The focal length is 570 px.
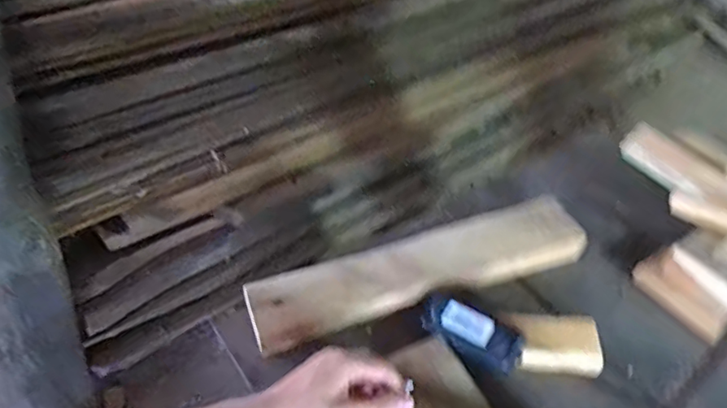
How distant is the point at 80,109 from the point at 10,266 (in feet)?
1.230

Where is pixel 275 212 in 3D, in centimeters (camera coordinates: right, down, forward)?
(-22.5, 2.2, 145.5)

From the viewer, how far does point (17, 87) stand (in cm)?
132.9

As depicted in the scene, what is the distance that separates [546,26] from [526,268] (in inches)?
55.23

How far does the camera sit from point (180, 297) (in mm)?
1353

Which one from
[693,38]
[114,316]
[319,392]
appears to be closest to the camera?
[319,392]

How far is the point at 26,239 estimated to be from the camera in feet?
3.983

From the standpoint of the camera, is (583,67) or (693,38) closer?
(583,67)

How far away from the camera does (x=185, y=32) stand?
4.642 ft

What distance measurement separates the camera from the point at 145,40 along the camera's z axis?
4.572ft

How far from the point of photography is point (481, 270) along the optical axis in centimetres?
62.8

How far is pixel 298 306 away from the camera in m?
0.594

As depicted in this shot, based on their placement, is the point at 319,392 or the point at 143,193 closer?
the point at 319,392

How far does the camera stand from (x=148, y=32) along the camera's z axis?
139.0 cm

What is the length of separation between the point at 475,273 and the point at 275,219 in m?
0.900

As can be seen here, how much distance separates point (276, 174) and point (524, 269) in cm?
91.3

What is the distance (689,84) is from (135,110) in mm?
2027

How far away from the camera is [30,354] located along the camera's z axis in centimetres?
123.0

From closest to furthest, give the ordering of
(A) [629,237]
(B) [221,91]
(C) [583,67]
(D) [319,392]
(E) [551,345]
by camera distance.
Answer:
(D) [319,392] → (E) [551,345] → (A) [629,237] → (B) [221,91] → (C) [583,67]

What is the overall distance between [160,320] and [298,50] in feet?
2.462

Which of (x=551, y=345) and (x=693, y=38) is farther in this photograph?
(x=693, y=38)

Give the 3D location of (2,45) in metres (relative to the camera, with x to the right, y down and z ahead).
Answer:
(-0.796, -0.351, 1.260)

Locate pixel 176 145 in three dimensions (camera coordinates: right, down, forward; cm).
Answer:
(-44.3, -13.8, 135.7)
